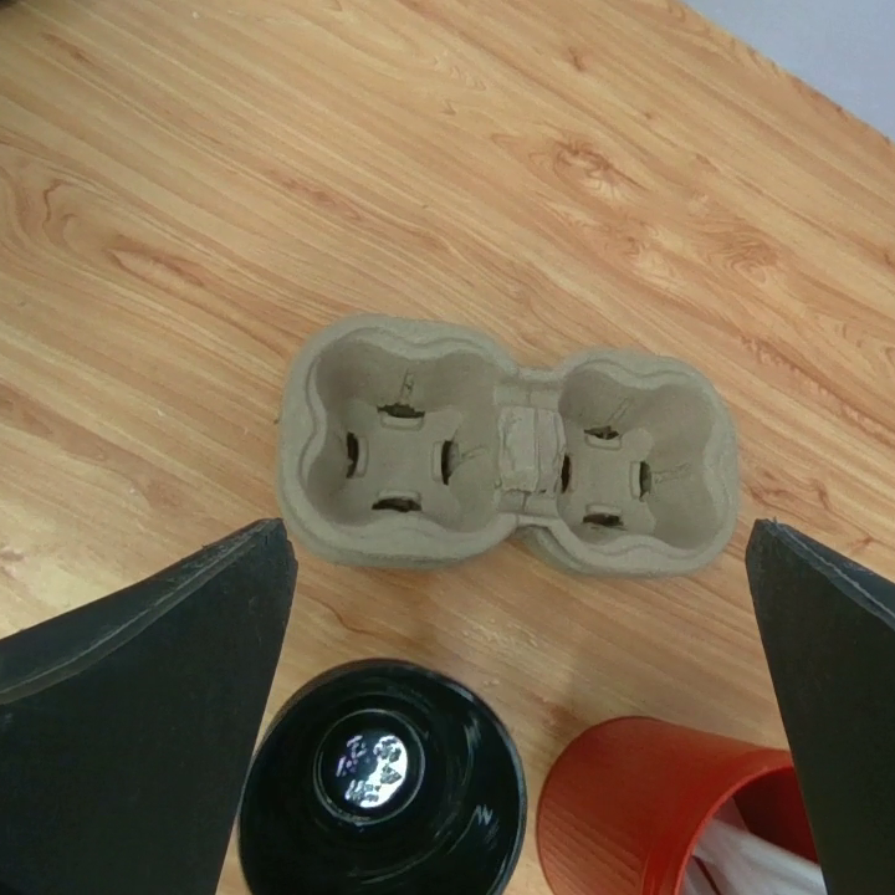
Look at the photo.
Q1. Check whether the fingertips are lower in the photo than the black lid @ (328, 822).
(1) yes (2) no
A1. 2

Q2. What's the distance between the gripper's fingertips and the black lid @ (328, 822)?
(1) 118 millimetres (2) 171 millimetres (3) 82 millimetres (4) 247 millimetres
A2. 2

